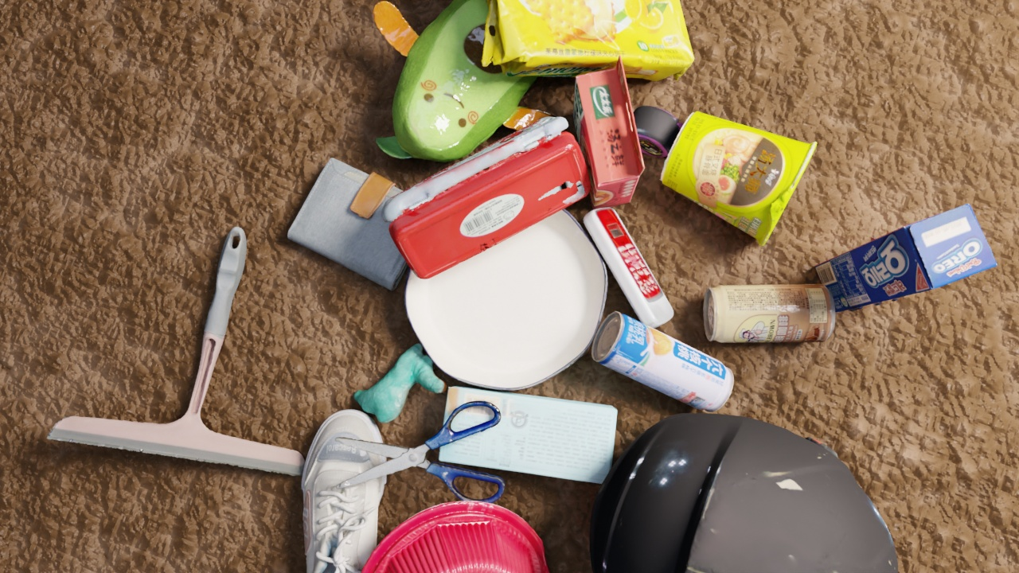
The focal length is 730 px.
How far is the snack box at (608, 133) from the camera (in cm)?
72.9
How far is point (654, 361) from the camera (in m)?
0.691
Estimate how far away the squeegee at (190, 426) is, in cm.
78.0
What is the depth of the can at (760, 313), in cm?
73.1
